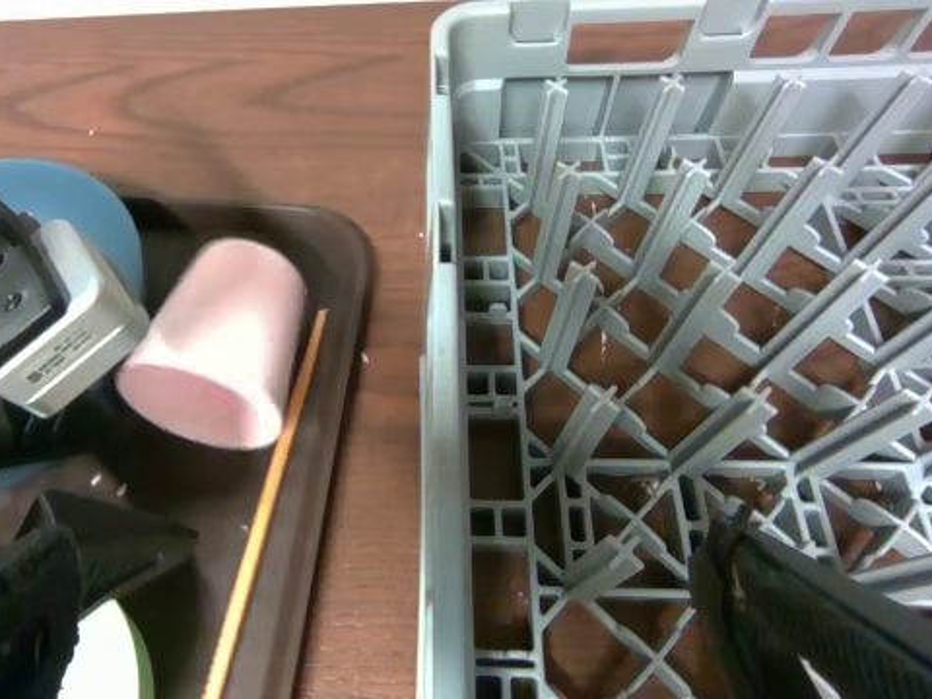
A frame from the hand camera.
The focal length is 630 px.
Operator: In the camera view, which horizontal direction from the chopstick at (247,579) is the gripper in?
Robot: right
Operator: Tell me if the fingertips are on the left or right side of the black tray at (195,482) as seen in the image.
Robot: right
